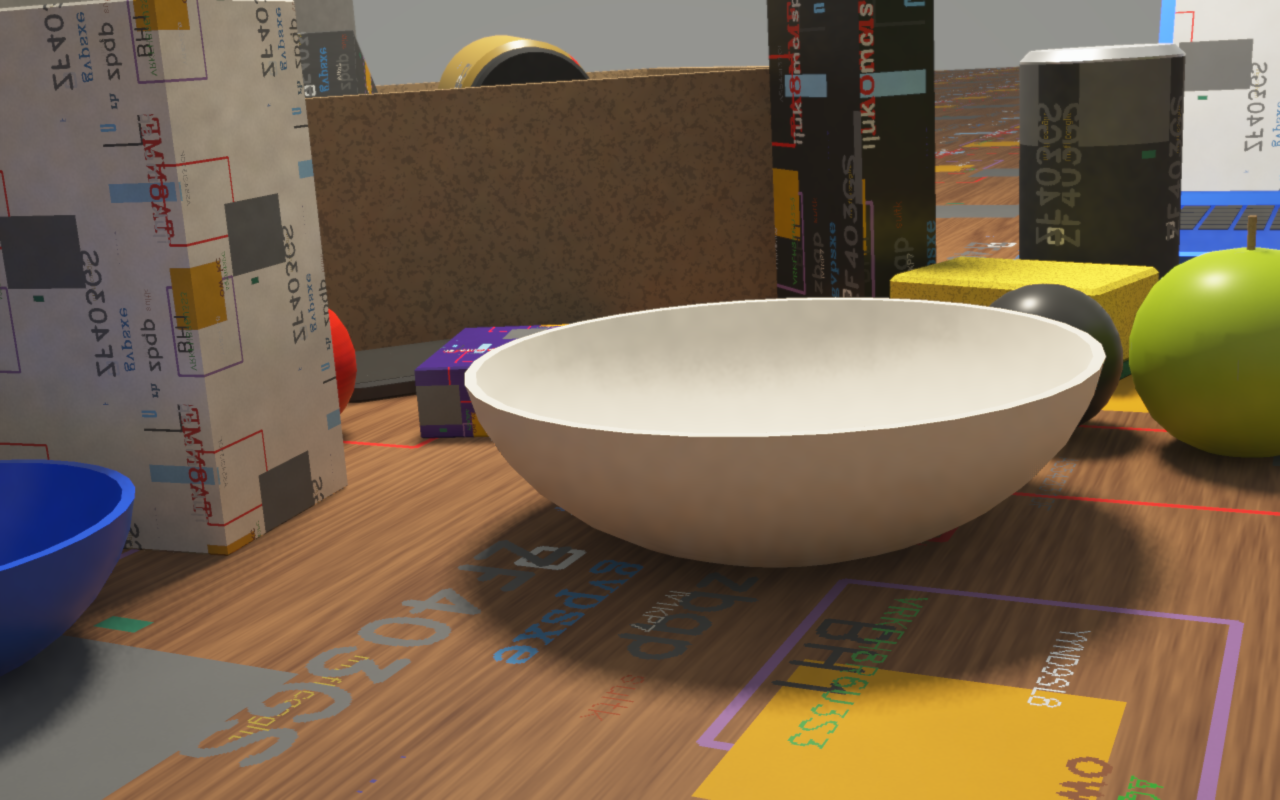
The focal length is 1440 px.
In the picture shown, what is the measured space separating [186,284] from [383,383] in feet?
0.649

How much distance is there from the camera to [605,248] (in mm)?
691

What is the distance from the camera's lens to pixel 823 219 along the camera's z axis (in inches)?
24.95

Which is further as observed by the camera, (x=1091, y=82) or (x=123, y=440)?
(x=1091, y=82)

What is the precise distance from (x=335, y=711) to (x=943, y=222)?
797 mm

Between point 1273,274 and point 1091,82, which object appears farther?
point 1091,82

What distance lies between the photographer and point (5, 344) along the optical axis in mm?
416

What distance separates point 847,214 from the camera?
613mm

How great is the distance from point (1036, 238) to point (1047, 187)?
0.023 meters

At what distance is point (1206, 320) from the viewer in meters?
0.419

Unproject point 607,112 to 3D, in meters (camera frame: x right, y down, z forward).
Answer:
(-0.015, -0.135, 0.677)

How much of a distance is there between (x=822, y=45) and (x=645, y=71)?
0.332m

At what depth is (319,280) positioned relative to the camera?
0.450 metres

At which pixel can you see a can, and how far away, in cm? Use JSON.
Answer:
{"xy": [1102, 155], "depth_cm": 58.2}

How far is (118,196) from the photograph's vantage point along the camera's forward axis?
1.282 feet

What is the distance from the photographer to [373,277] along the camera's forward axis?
663 millimetres

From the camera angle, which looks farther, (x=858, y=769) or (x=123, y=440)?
(x=123, y=440)

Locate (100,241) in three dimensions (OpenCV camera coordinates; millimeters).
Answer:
(-148, -44, 396)
